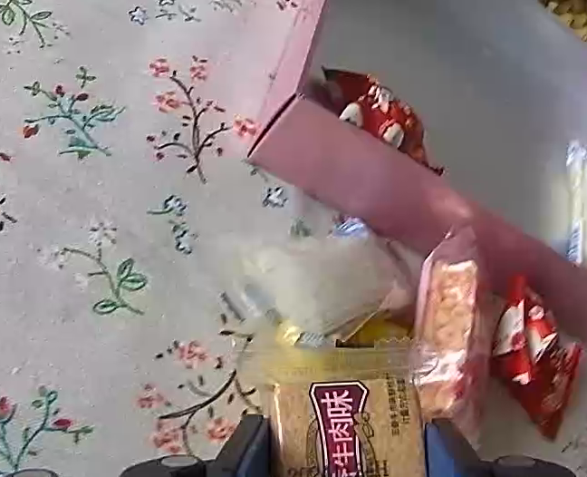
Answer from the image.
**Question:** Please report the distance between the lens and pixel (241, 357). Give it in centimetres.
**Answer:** ~23.7 cm

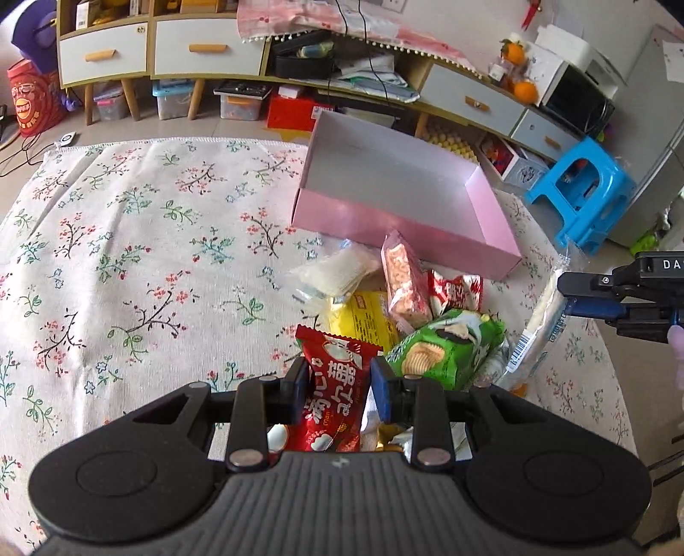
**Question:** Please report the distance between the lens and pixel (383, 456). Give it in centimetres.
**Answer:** ~6.1 cm

